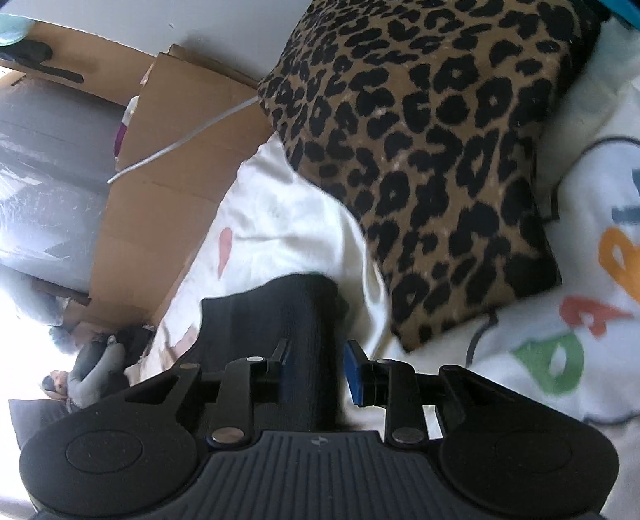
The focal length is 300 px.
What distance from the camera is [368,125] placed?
0.166 m

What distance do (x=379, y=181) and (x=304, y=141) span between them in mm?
58

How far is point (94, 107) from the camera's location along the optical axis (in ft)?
1.928

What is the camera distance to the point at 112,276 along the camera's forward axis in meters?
0.659

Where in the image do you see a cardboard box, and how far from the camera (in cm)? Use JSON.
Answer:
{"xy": [167, 192], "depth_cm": 49.0}

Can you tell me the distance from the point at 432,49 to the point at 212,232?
17.02 inches

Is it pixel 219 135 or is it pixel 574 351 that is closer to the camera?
pixel 574 351

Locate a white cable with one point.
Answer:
[179,139]

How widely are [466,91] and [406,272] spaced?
107 mm

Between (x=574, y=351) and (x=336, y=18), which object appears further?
(x=336, y=18)

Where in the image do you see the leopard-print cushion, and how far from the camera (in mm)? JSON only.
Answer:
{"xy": [423, 159], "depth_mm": 156}

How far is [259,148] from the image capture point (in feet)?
1.332

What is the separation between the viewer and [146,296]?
75.1 cm

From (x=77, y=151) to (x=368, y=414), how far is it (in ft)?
2.472

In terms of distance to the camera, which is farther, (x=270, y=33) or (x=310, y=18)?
(x=270, y=33)

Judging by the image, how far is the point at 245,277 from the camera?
348 millimetres

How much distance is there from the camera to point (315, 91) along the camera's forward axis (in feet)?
0.638

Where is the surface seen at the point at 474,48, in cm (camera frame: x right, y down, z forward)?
(8.1, -11.3, 11.8)

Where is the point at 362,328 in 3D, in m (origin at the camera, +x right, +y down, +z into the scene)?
(0.028, 0.045, 0.196)

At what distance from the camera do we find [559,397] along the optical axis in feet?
0.304
